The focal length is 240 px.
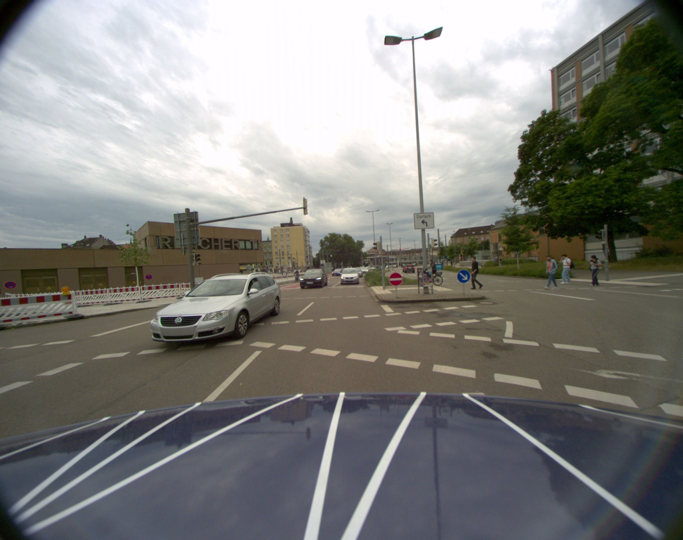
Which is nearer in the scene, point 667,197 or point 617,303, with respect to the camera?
point 617,303

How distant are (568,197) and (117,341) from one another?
2961cm

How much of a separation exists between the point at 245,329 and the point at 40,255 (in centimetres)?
2657

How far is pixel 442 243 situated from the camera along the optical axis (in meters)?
57.0

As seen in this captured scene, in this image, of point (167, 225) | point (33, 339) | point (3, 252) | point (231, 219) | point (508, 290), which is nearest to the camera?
point (33, 339)

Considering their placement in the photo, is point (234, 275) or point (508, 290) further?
point (234, 275)

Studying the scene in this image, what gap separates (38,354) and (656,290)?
75.7 feet

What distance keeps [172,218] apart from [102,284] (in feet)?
42.8

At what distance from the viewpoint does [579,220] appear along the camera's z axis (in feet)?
71.6

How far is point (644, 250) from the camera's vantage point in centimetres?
2821

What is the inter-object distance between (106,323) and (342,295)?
10699 millimetres

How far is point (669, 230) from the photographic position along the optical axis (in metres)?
16.8

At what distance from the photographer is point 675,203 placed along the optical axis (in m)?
16.2

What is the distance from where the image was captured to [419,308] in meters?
9.11

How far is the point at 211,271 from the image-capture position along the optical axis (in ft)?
95.7

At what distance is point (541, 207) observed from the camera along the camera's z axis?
27.1 metres

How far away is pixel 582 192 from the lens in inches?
756

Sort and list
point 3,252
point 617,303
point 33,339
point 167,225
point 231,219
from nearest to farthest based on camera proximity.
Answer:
point 33,339 → point 617,303 → point 231,219 → point 3,252 → point 167,225

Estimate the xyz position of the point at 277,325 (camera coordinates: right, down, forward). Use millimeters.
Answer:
(-1973, 1608, 7282)

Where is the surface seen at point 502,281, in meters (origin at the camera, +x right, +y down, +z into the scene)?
(12.89, 0.74, 19.40)

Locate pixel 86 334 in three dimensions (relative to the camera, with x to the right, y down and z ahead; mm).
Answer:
(-7801, 1879, 7304)

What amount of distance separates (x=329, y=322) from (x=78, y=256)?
26.9m

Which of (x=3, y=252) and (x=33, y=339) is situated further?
(x=3, y=252)
